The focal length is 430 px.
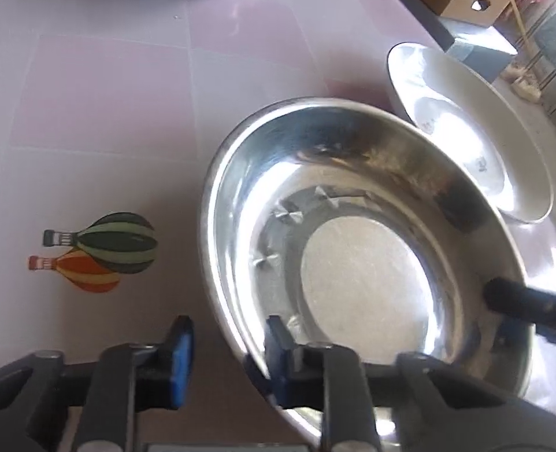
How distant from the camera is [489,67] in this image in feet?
2.98

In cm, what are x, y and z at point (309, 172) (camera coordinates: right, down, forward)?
(1.6, -2.6, 21.1)

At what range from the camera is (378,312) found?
7.71 inches

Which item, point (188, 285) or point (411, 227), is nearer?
point (188, 285)

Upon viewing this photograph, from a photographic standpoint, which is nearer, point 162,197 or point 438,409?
point 438,409

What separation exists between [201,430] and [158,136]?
0.14 metres

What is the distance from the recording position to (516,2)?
194.6 cm

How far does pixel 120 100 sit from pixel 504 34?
248.0cm

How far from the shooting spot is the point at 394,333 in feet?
0.63

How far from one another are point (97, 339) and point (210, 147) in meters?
0.12

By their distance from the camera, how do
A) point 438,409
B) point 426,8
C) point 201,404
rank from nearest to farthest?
point 438,409
point 201,404
point 426,8

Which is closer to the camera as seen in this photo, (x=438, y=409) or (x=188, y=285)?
(x=438, y=409)

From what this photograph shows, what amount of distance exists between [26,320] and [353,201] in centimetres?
16.2

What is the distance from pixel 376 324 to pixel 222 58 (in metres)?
0.19

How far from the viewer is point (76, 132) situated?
0.20 meters

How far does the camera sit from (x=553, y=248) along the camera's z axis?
13.31 inches

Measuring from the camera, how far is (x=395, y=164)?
0.749ft

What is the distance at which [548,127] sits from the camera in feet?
6.14

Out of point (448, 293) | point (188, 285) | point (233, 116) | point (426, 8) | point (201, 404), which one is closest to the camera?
point (201, 404)

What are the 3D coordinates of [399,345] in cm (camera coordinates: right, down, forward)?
(5.7, 5.5, 19.0)

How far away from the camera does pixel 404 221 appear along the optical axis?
8.91 inches

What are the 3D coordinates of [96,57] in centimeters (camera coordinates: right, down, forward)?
(-10.6, -10.1, 22.7)

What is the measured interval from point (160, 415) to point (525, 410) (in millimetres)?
127
